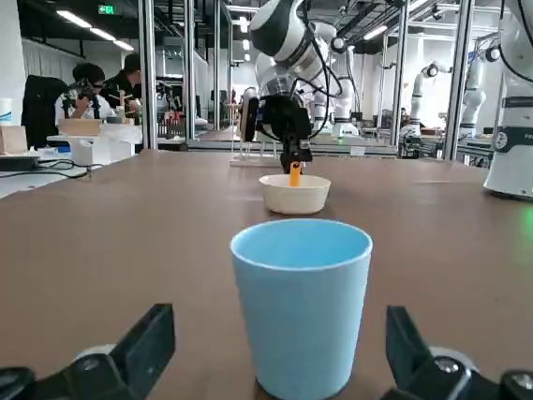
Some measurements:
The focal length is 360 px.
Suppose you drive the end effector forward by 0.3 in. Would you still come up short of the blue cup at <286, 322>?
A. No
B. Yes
B
